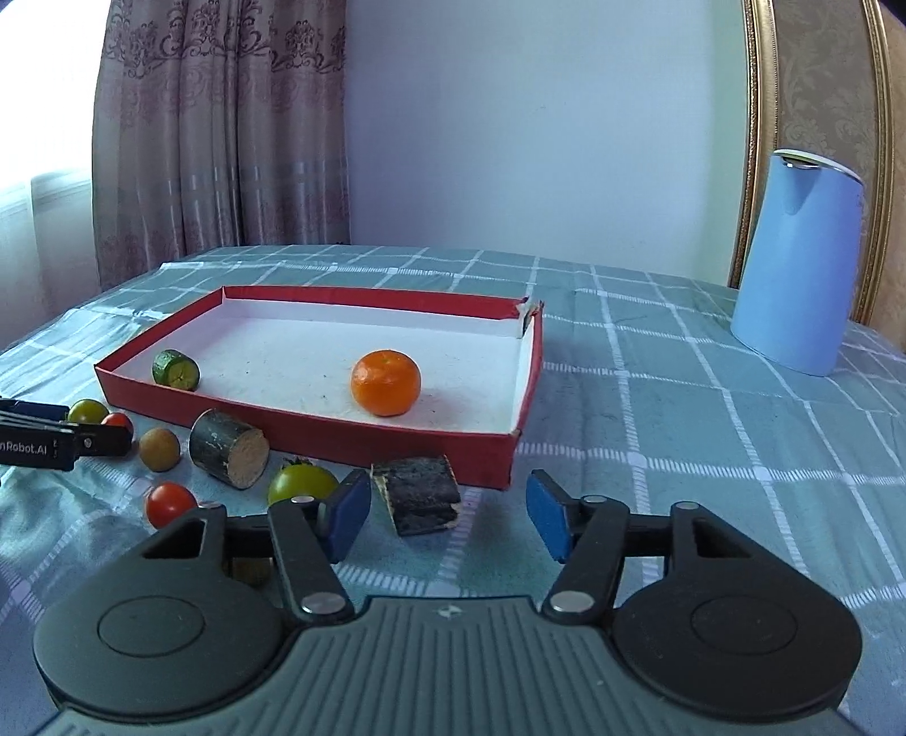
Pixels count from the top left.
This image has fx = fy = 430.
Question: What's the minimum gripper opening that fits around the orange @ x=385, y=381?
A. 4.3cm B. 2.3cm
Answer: A. 4.3cm

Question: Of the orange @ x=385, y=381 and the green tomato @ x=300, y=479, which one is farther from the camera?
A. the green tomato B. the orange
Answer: B. the orange

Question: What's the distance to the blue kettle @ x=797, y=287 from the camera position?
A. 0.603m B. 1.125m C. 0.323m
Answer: C. 0.323m

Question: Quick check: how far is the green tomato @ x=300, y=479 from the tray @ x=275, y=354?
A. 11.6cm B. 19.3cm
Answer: B. 19.3cm

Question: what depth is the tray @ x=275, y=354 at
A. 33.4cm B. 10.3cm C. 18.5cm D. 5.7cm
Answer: A. 33.4cm

